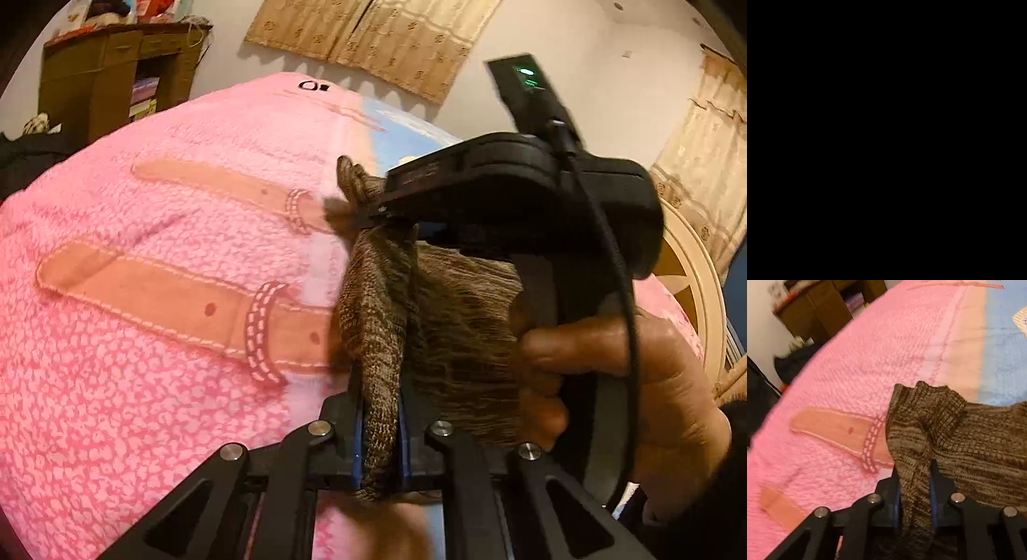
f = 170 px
How far does the brown wooden cabinet at [828, 306] lie from the point of view of this shot (inches)? Format: JSON -> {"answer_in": 45.5}
Report the depth value at the spot at pixel [806, 332]. [inches] Format: JSON -> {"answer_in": 53.0}
Along the viewing direction, how far away is the spot at pixel [810, 373] (inches)? Format: JSON -> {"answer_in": 11.3}
I'd like to know the distance between the brown wooden cabinet at [828, 306] and the spot at pixel [907, 286]. [inches] Format: JSON -> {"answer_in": 41.9}
distance camera the spot at pixel [988, 396]
[inches] Format: JSON -> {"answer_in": 5.5}
Let me know how far beyond the spot at pixel [898, 349] the spot at pixel [907, 286] sits along the viewing direction. [inches] Format: JSON -> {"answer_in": 8.1}
Depth of the spot at pixel [1015, 311] from the viewer (inches)? Format: JSON -> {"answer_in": 7.6}
How far from the camera would you say the spot at pixel [817, 513] is (inches)? Format: JSON -> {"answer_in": 2.6}
